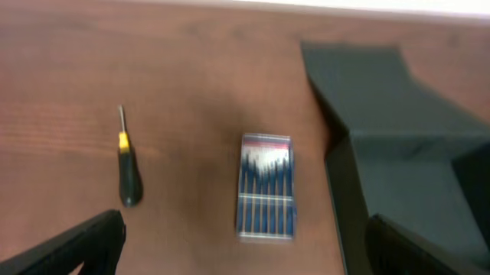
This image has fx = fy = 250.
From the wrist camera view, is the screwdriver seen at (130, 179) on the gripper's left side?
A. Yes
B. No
A
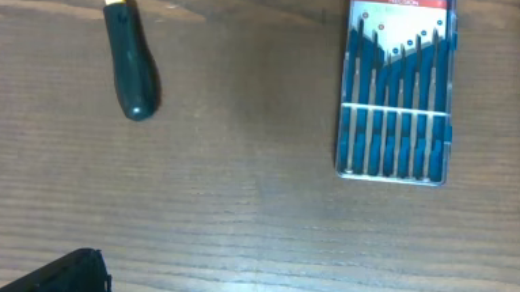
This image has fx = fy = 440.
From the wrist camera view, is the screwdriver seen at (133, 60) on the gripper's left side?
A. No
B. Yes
B
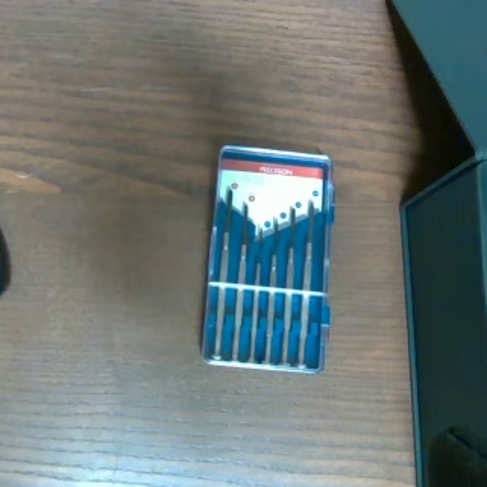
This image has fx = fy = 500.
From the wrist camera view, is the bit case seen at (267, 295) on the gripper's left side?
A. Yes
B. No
B
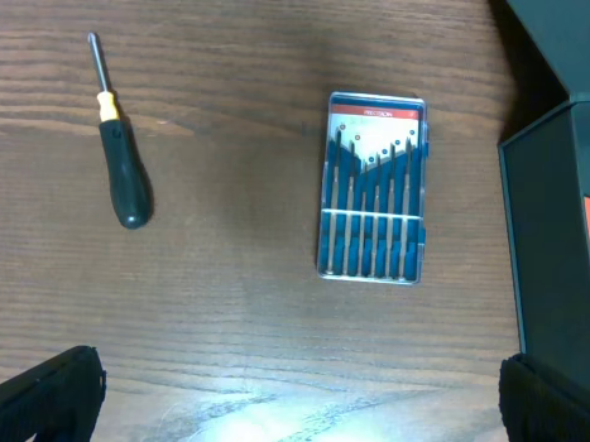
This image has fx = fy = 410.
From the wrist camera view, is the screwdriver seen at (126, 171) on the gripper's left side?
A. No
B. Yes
B
